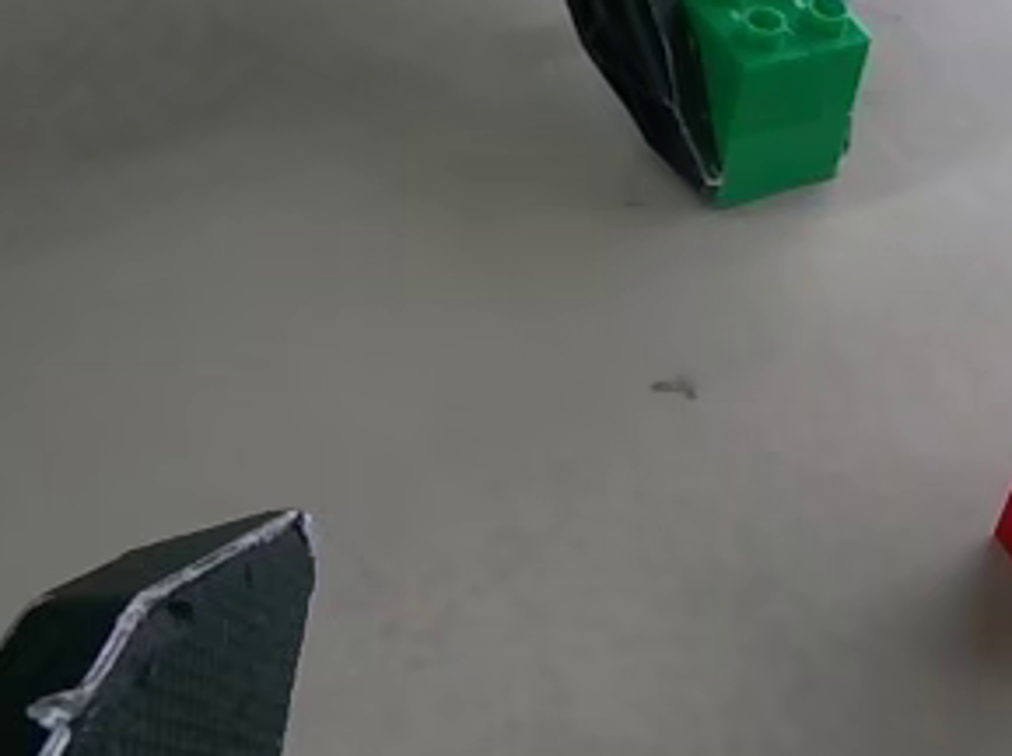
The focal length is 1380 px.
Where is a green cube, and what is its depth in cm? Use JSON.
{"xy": [782, 43], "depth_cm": 27.1}
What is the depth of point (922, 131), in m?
0.31
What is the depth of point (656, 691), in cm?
21.5
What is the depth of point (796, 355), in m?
0.26
